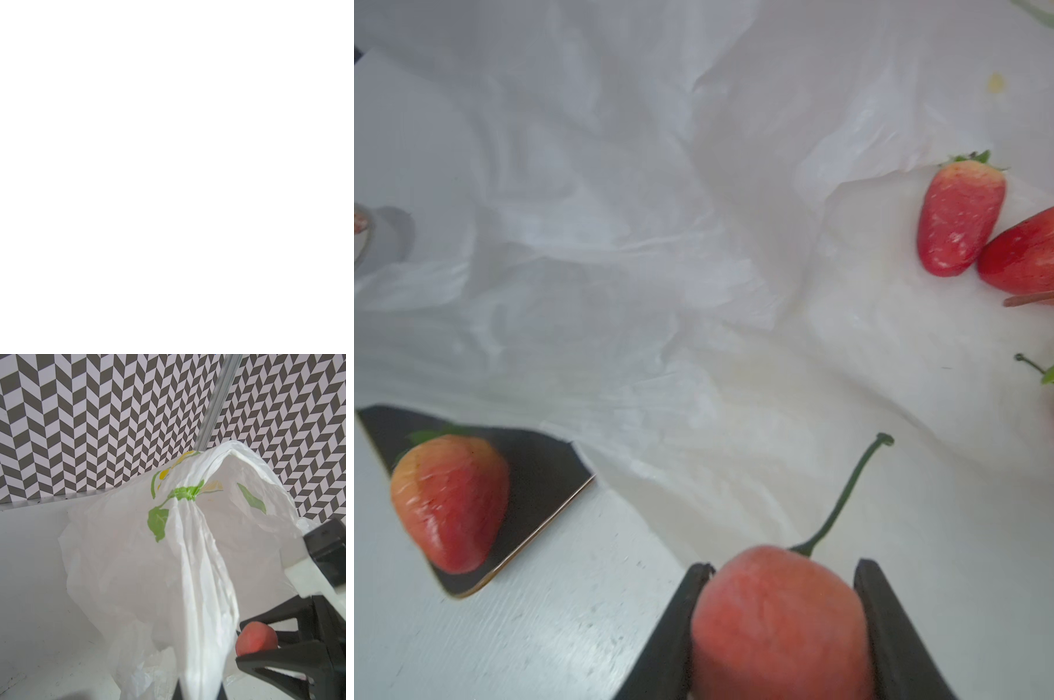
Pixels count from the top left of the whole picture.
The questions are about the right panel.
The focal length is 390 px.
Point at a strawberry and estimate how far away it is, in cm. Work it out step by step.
Location: (958, 221)
Edges: (923, 202), (990, 234)
Apparent span = sqrt((990 - 923)^2 + (234 - 202)^2) = 74 px
Actual span ≈ 4.9 cm
Distance = focal length * actual span / apparent span = 390 * 4.9 / 74 = 25.8 cm
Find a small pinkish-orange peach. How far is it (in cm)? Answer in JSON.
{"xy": [780, 625], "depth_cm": 6.9}
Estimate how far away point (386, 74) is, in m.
0.478
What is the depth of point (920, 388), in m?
0.259
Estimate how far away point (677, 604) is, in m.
0.077
